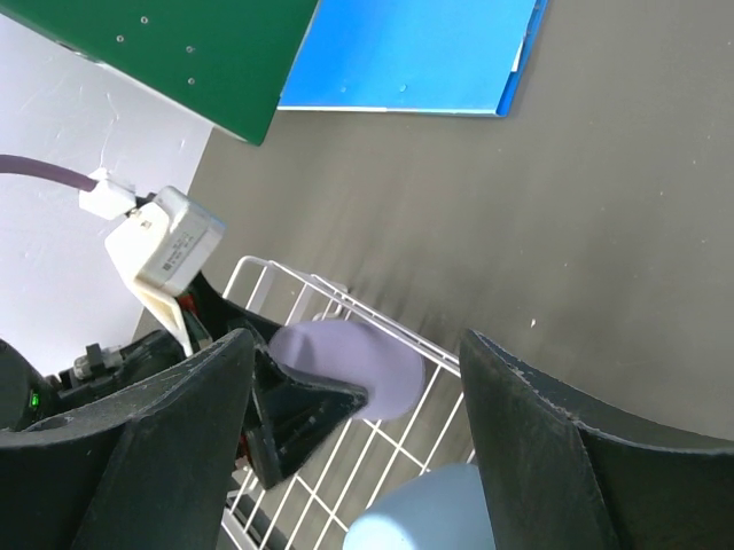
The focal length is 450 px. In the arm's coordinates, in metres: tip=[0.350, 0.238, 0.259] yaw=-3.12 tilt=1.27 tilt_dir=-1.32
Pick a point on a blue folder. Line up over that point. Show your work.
Blue folder: at (416, 56)
Spot straight below the gripper: (549, 389)
Gap right in the image ≈ -0.083 m
Gap up in the image ≈ 0.340 m
Image right, in the arm's axes = (cos(yaw), sin(yaw)) = (cos(-3.12), sin(-3.12)) = (-1.000, -0.022)
Image up, in the arm's axes = (-sin(yaw), cos(yaw)) = (0.022, -1.000)
Move = gap right × image right + gap up × image up = -0.083 × (-1.000, -0.022) + 0.340 × (0.022, -1.000) = (0.090, -0.338) m
New position = tip + move = (0.350, 0.238) + (0.090, -0.338) = (0.440, -0.100) m
Distance to move = √(0.090² + (-0.338)²) = 0.350 m
Already lined up (within 0.02 m)? 0.350 ≥ 0.02, so no
